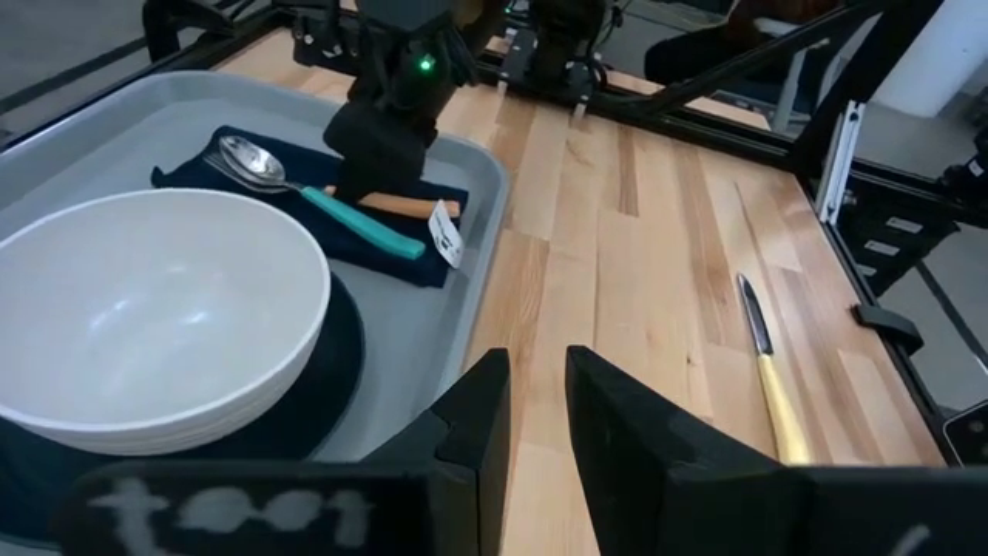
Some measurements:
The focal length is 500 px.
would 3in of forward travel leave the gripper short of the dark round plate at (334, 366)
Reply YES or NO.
YES

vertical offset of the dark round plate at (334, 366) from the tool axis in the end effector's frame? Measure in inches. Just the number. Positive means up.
-3.5

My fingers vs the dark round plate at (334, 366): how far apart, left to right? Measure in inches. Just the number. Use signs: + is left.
4.1

